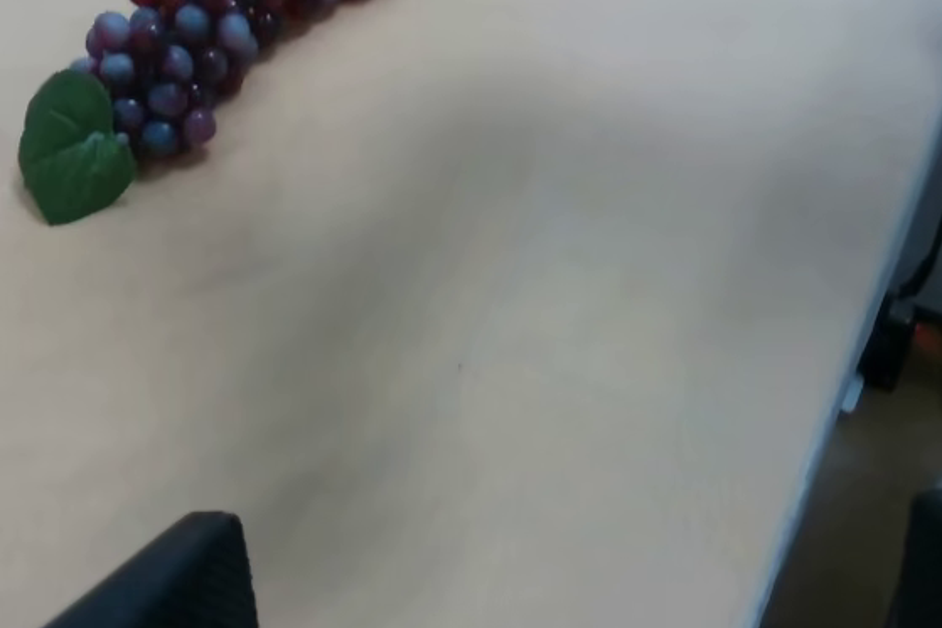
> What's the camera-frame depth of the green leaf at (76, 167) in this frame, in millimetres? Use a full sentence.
The camera sees the green leaf at (76, 167) at a depth of 497 millimetres.
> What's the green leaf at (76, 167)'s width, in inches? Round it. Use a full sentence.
The width of the green leaf at (76, 167) is 2 inches.
